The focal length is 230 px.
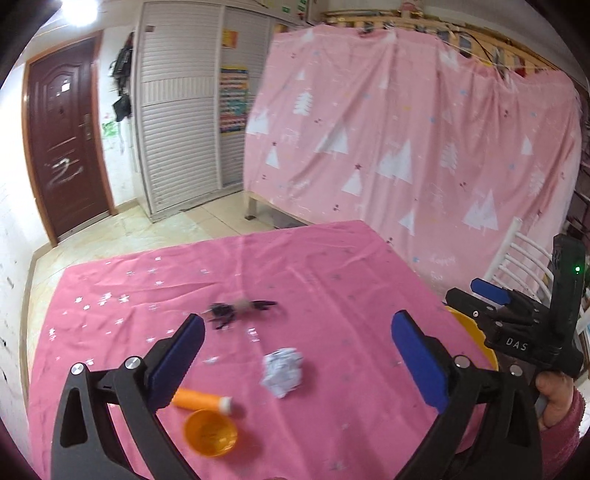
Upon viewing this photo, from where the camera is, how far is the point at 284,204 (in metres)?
1.493

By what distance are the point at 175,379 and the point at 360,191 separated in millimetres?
1216

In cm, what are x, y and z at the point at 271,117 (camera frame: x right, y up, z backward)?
(-16.7, 90.0, -132.1)

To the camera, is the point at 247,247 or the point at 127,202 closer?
the point at 247,247

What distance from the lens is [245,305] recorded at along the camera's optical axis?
0.227m

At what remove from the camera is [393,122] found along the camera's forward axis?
36.66 inches

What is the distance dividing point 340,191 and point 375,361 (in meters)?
1.132

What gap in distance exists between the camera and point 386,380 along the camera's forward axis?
0.184 metres

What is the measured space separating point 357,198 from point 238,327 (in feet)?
3.584

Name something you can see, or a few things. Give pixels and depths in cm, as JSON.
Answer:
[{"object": "orange cap", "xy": [210, 432], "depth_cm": 12.9}, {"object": "crumpled paper ball", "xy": [283, 371], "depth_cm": 17.0}, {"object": "pink tablecloth", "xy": [331, 265], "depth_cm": 31.9}, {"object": "orange tube", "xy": [201, 401], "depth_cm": 14.4}]

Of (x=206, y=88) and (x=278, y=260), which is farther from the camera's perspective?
(x=206, y=88)

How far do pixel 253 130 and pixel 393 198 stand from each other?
1072 mm

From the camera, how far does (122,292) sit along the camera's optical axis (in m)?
0.235

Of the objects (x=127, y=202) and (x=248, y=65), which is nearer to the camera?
(x=248, y=65)

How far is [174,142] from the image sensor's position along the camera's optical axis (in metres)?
1.539

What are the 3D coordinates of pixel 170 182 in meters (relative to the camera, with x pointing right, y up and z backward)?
(-1.101, 0.606, -1.703)

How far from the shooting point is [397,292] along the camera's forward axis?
28.5 centimetres

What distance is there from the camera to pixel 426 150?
865mm
